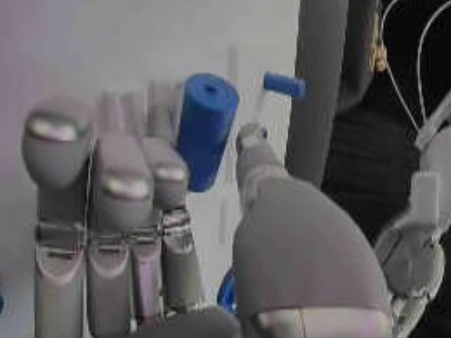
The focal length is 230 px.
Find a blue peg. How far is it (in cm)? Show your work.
Location: (205, 127)
Edge pixels: (179, 130), (227, 136)
Span in the image = √((227 − 179)² + (136 − 130)²) = 48 px
Physical span ≈ 2.9 cm
Depth = focal length × physical span ÷ span in the image = 230 × 2.9 ÷ 48 = 13.9 cm
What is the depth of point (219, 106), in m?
0.13
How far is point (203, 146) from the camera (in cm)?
14.2
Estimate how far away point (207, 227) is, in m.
0.23
